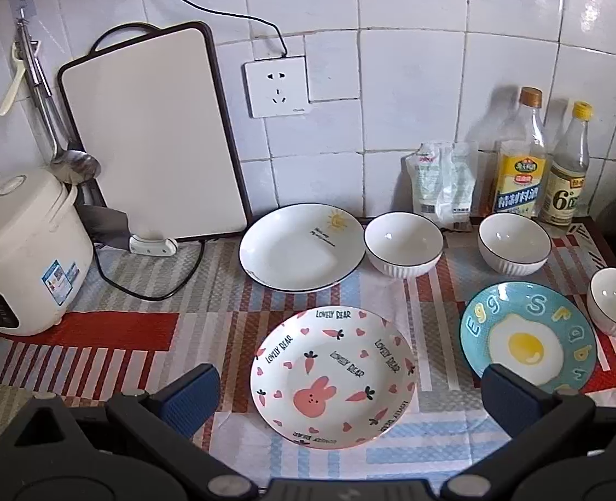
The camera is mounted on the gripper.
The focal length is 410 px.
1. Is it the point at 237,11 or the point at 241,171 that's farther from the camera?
The point at 241,171
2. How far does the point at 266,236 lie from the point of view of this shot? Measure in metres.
0.688 meters
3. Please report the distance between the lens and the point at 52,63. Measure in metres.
0.533 meters
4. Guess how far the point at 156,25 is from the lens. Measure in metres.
0.506 meters
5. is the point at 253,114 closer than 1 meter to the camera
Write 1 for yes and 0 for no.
1
